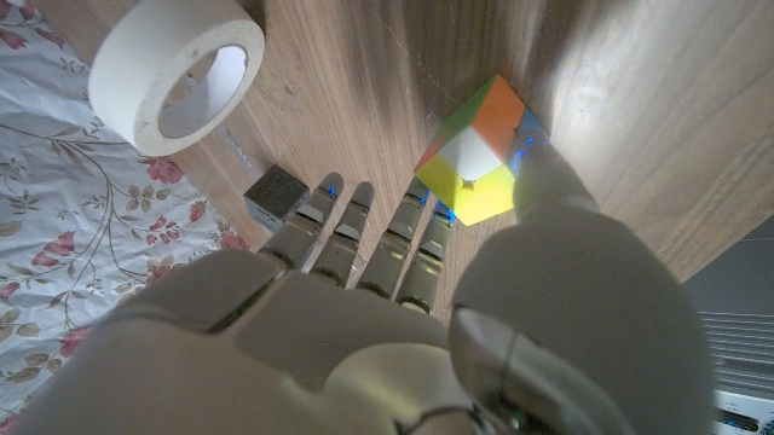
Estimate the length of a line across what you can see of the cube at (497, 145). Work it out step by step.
Actual size ≈ 6.5 cm
Opposite edges: (441, 201), (531, 112)
Size in the image = √((531 − 441)² + (201 − 112)²) = 127 px
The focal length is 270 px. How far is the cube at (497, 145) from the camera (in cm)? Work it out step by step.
Depth = focal length × actual size / size in the image = 270 × 6.5 / 127 = 13.8 cm
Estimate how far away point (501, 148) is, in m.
0.126
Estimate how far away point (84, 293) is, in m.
0.441
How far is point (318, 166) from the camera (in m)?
0.294
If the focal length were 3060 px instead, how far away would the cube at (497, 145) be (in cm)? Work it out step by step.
Depth = focal length × actual size / size in the image = 3060 × 6.5 / 127 = 156.6 cm
